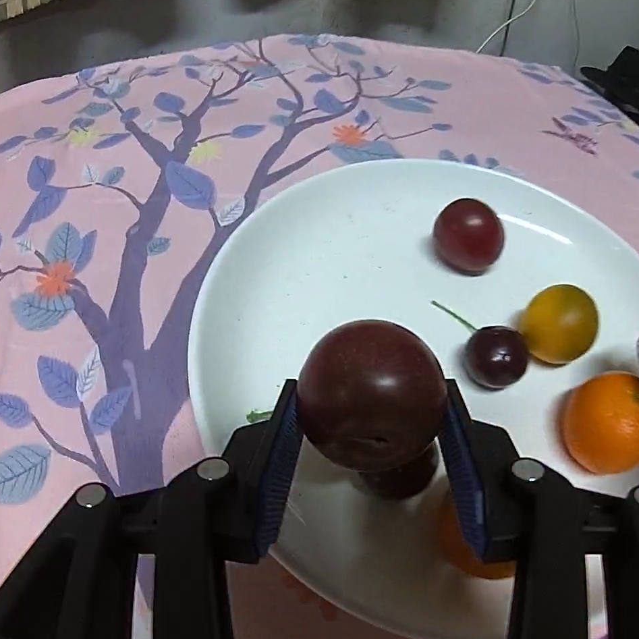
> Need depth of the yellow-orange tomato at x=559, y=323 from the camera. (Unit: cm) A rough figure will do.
17 cm
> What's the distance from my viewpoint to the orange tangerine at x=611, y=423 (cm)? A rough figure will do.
14 cm
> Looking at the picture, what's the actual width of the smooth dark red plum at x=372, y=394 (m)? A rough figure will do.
0.04 m
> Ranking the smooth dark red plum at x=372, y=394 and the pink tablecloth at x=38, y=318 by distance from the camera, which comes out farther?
The pink tablecloth
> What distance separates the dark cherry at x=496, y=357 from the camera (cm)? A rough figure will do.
17 cm
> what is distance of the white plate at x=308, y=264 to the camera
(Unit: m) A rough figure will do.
0.21 m
